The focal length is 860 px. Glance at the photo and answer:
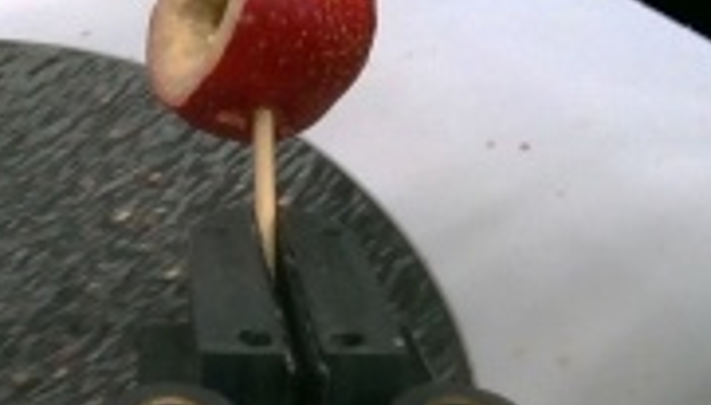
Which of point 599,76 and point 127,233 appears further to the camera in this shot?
point 599,76

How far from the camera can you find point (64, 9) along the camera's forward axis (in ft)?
1.032

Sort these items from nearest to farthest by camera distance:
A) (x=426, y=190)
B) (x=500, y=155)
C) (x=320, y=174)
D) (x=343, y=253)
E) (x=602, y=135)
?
1. (x=343, y=253)
2. (x=320, y=174)
3. (x=426, y=190)
4. (x=500, y=155)
5. (x=602, y=135)

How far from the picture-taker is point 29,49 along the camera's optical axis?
0.249m

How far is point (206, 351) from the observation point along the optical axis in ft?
0.255

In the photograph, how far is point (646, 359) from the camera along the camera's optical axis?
0.884 ft

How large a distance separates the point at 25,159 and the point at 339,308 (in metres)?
0.168

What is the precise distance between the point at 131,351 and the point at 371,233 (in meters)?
0.075

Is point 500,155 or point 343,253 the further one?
point 500,155

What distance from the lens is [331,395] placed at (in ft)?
0.256

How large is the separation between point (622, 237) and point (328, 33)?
0.767ft

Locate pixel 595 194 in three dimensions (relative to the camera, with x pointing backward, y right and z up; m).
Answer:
(-0.331, 0.084, 0.002)

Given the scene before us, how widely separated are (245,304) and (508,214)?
8.92 inches

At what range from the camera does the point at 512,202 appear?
31.2 centimetres

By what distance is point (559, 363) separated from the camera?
0.840 ft

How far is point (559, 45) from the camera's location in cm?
42.5

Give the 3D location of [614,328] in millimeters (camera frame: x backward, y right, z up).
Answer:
(-275, 76, -38)
